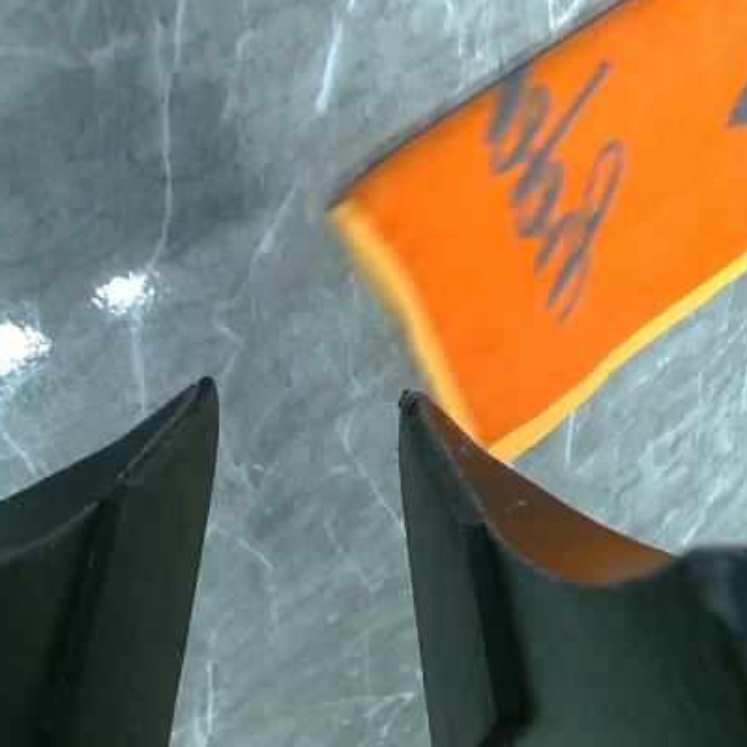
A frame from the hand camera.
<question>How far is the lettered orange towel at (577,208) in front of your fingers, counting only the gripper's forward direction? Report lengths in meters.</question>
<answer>0.110</answer>
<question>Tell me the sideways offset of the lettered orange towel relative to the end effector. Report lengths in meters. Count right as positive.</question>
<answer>0.088</answer>
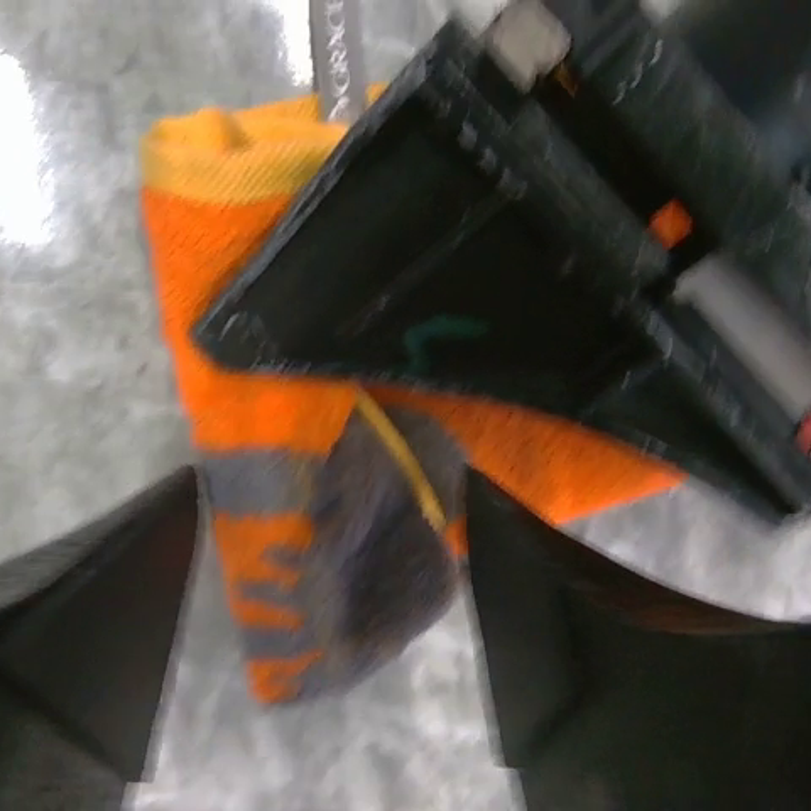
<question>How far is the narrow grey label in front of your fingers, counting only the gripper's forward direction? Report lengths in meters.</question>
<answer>0.086</answer>
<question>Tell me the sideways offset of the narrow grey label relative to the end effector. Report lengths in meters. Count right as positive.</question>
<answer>0.004</answer>
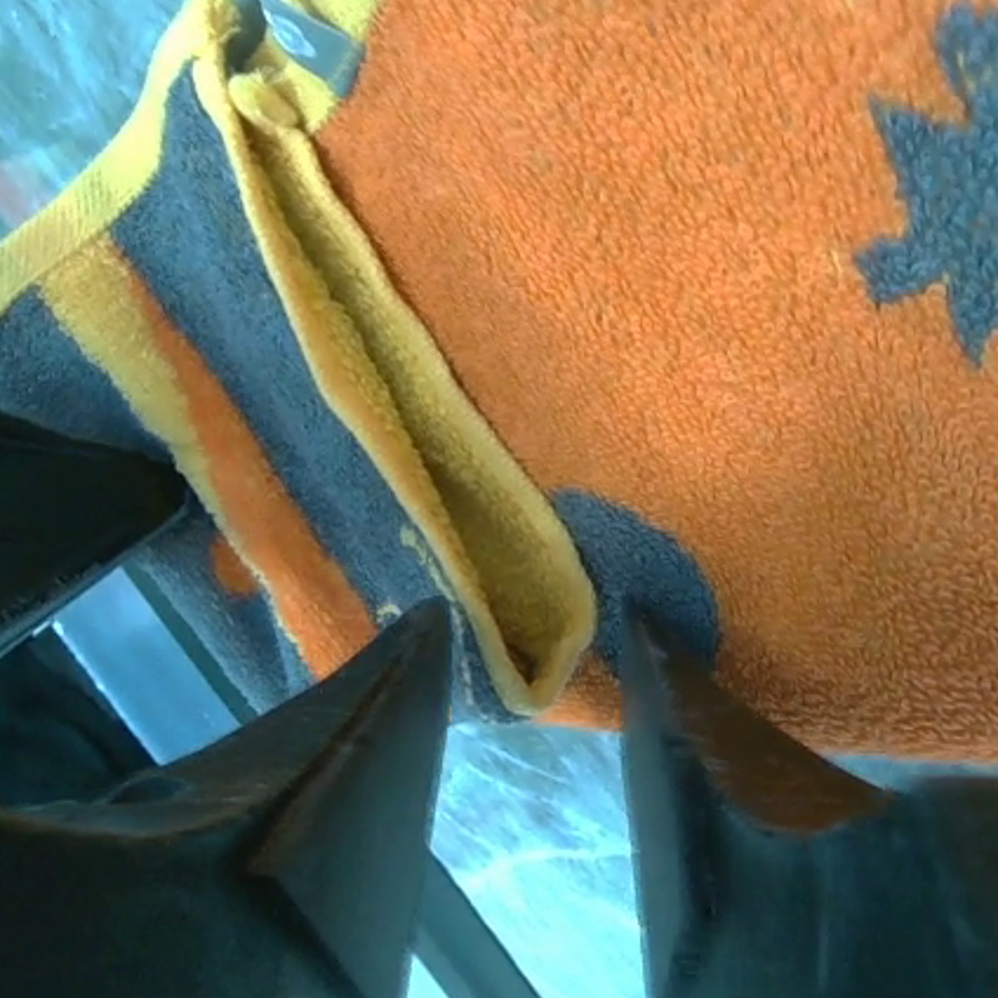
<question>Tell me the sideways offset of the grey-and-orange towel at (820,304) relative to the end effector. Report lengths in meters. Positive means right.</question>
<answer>0.032</answer>
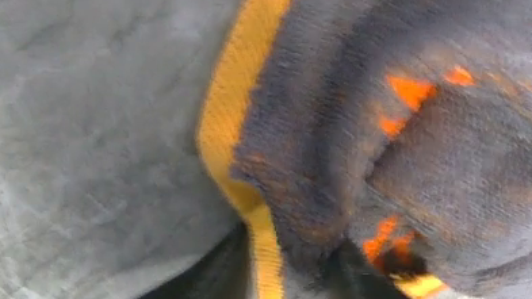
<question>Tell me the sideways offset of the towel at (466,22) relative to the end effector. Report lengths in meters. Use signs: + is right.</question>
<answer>0.038</answer>
